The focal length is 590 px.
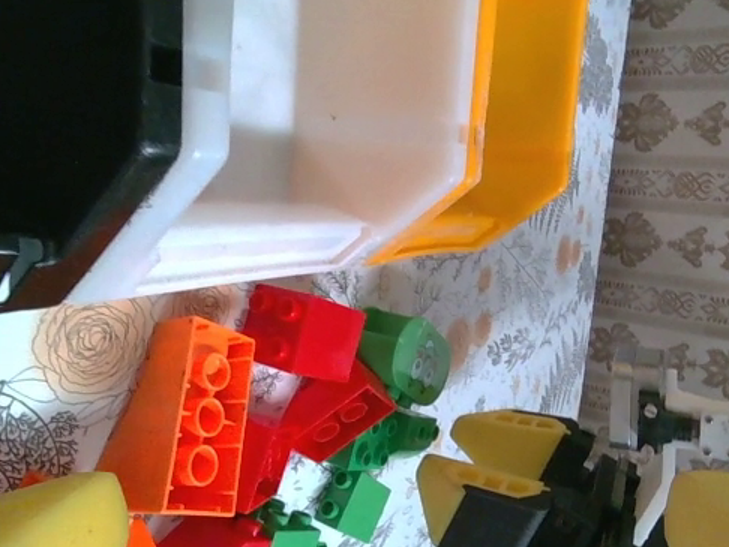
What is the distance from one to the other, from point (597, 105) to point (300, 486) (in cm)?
48.6

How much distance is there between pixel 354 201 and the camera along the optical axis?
0.772 feet

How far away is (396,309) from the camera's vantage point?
0.338 meters

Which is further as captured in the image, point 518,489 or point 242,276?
point 518,489

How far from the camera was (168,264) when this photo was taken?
6.56 inches

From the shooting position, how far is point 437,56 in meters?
0.208

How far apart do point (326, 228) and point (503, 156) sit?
0.488 feet

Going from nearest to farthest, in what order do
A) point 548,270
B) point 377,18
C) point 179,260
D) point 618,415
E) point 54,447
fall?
1. point 179,260
2. point 54,447
3. point 377,18
4. point 618,415
5. point 548,270

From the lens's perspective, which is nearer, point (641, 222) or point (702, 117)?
point (702, 117)

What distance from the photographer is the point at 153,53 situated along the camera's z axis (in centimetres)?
11.2

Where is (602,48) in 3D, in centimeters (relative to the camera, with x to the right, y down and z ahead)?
(23.8, -22.5, 57.0)

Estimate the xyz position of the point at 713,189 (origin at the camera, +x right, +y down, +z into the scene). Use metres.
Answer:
(0.399, -0.096, 0.641)

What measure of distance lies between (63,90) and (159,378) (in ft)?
0.336

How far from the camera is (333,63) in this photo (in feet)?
0.773

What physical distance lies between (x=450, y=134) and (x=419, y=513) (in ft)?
0.943

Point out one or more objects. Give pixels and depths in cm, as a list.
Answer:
- orange brick [188, 415]: 19.8 cm
- black bin [38, 69]: 13.4 cm
- red brick [305, 333]: 22.9 cm

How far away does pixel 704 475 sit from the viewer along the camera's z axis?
9.0cm

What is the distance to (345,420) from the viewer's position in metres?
0.275
